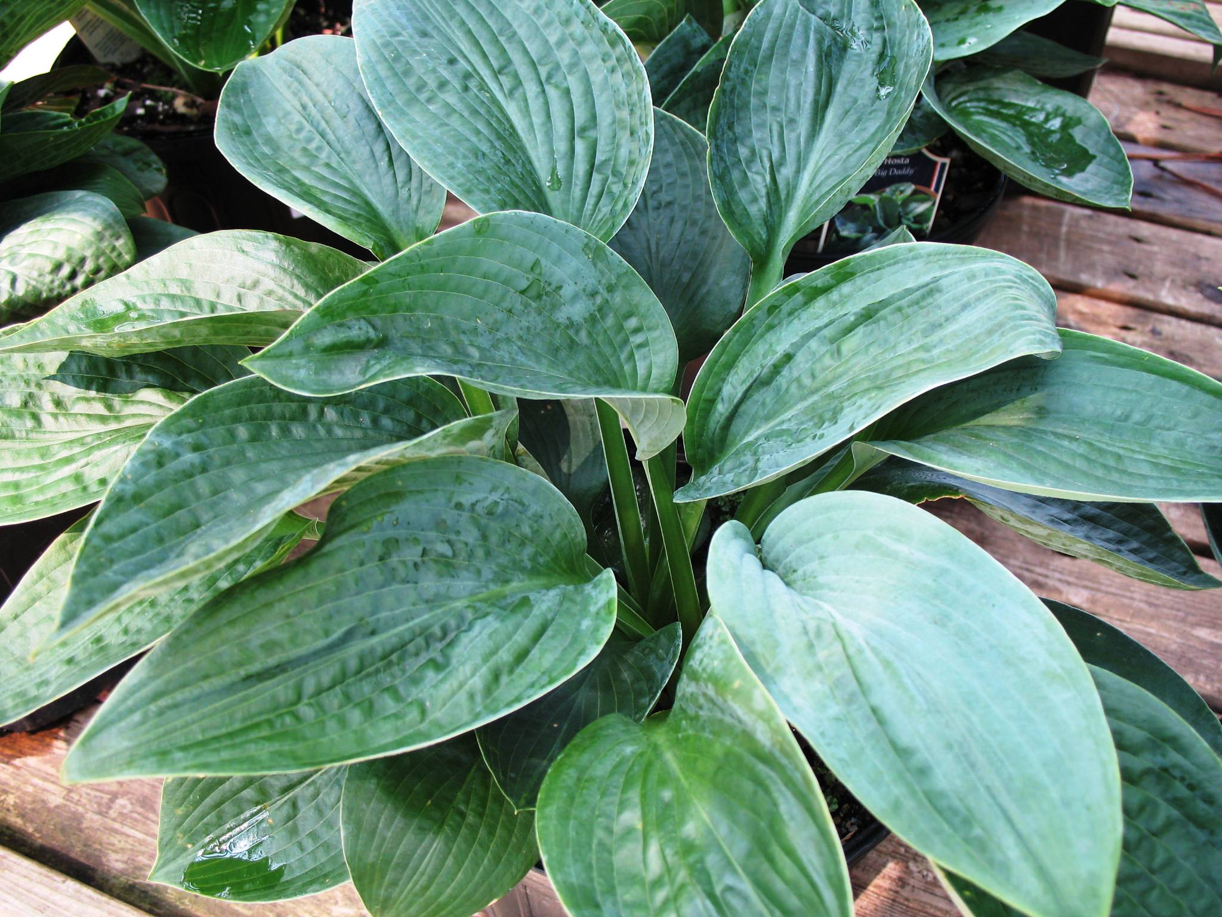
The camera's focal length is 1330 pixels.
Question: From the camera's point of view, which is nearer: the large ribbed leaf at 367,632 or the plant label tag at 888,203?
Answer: the large ribbed leaf

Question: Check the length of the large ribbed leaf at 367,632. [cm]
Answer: roughly 19.5 cm

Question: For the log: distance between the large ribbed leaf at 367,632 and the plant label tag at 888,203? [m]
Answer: roughly 0.500 m

